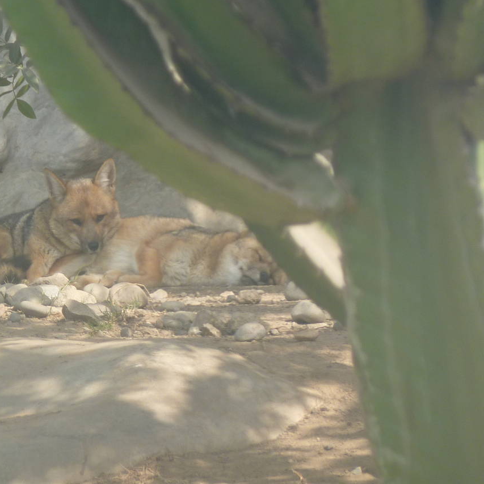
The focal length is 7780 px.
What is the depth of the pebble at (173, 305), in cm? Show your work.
Endpoints: (157, 307), (185, 306)
Actual size ≈ 5.4 cm
Apparent size = √((185 − 157)² + (307 − 306)²) = 28 px
Distance from the camera = focal length × actual size / apparent size = 7780 × 5.4 / 28 = 1500.4 cm
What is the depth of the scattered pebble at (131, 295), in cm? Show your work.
Endpoints: (109, 294), (149, 295)
Actual size ≈ 7.7 cm
Apparent size = √((149 − 109)² + (295 − 294)²) = 40 px
Distance from the camera = focal length × actual size / apparent size = 7780 × 7.7 / 40 = 1497.7 cm
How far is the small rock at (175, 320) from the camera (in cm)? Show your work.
Endpoints: (160, 318), (193, 323)
Actual size ≈ 6.2 cm
Apparent size = √((193 − 160)² + (323 − 318)²) = 33 px
Distance from the camera = focal length × actual size / apparent size = 7780 × 6.2 / 33 = 1461.7 cm
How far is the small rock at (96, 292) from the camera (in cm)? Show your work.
Endpoints: (88, 283), (108, 300)
Actual size ≈ 5.0 cm
Apparent size = √((108 − 88)² + (300 − 283)²) = 26 px
Distance from the camera = focal length × actual size / apparent size = 7780 × 5.0 / 26 = 1496.2 cm
